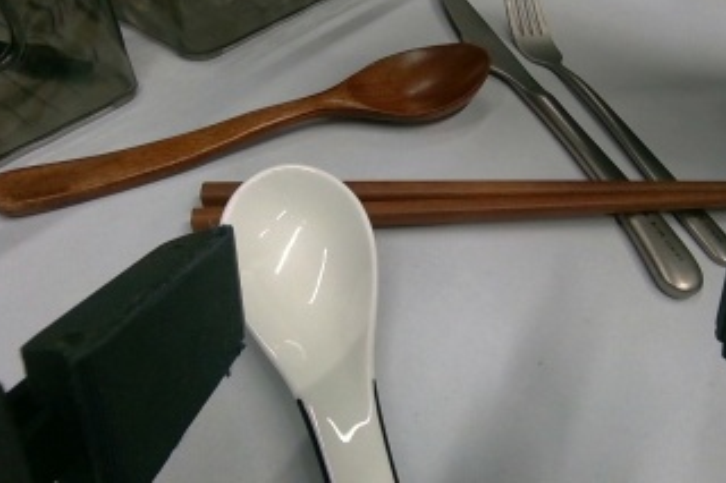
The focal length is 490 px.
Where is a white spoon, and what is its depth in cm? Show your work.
Location: (307, 289)
Edge pixels: (256, 341), (375, 315)
Apparent size = sqrt((375 - 256)^2 + (341 - 315)^2) = 122 px
Real size ≈ 3.1 cm
Distance from the camera = focal length * real size / apparent size = 490 * 3.1 / 122 = 12.5 cm
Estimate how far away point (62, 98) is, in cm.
16.6
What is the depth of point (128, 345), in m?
0.06
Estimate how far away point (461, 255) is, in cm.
16.6
